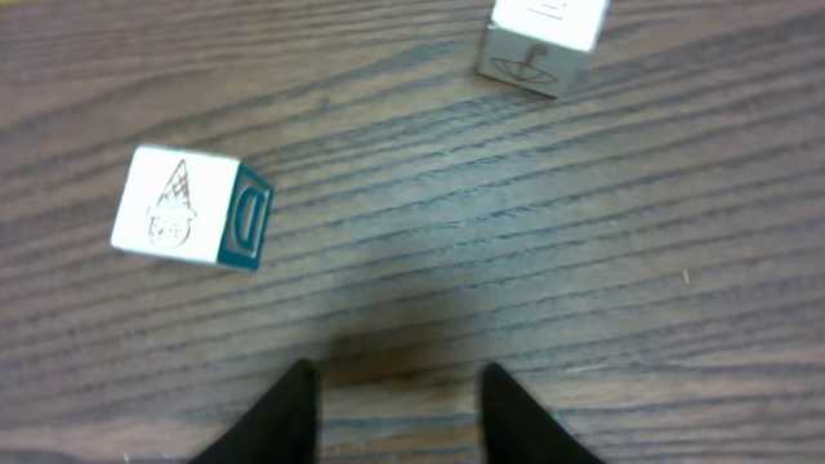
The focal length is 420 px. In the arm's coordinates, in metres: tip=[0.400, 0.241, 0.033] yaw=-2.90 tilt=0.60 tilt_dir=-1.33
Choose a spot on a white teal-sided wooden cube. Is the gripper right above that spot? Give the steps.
White teal-sided wooden cube: at (196, 201)
Going straight down, the gripper lands at: (408, 359)
Gap right in the image ≈ -0.058 m
Gap up in the image ≈ 0.045 m
Image right, in the arm's axes = (cos(yaw), sin(yaw)) = (cos(-2.90), sin(-2.90)) = (-0.971, -0.239)
Image up, in the arm's axes = (-sin(yaw), cos(yaw)) = (0.239, -0.971)
Move = gap right × image right + gap up × image up = -0.058 × (-0.971, -0.239) + 0.045 × (0.239, -0.971) = (0.067, -0.030) m
Goal = tip + move = (0.400, 0.241) + (0.067, -0.030) = (0.467, 0.211) m
Length of the move = √(0.067² + (-0.030)²) = 0.073 m
Lined up (within 0.02 m)? 0.073 ≥ 0.02, so no
